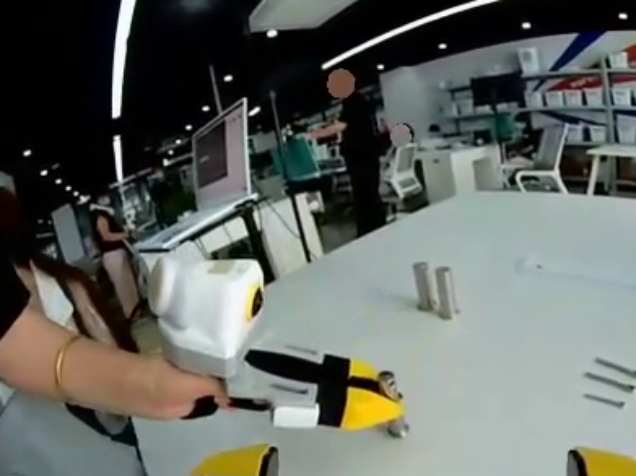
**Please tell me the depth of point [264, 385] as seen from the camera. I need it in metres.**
0.217 meters.

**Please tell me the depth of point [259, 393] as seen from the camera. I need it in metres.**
0.210 meters.

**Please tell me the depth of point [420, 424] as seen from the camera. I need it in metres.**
0.251 meters.

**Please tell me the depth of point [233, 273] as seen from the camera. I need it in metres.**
0.219 meters.

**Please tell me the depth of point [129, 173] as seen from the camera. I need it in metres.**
4.936 meters.

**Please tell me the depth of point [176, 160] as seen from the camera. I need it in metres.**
5.239 meters.

